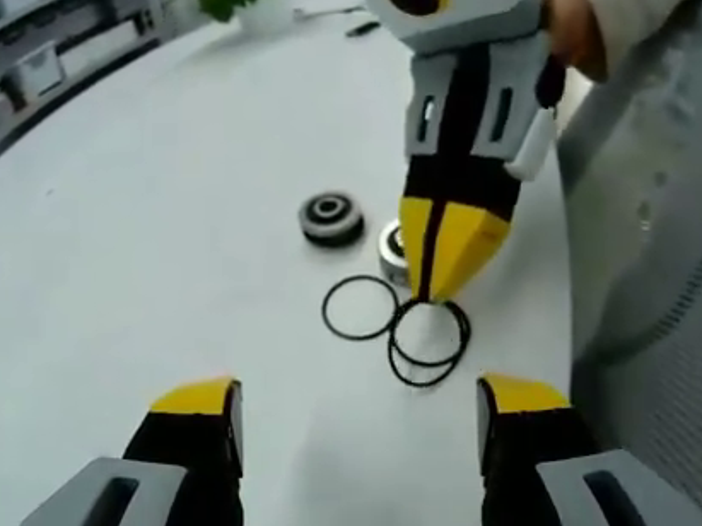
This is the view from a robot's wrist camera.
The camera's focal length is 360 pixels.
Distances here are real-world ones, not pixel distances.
> Next, the distance between the point at (462,492) and the point at (296,251).
7.0 inches
> Which is the far one, the point at (555,193) or the point at (139,2)?
the point at (139,2)
> camera to the point at (229,263) distance pls
9.6 inches
> Estimate depth: the point at (161,359).
7.7 inches
> Is the distance from the camera to the point at (569,154) smaller than the distance from the camera to the point at (296,251)?
no
> Distance of the point at (462,492) from camera < 3 inches?
no
> How far are the point at (229,263) and the point at (555,193) from each other?
9.8 inches
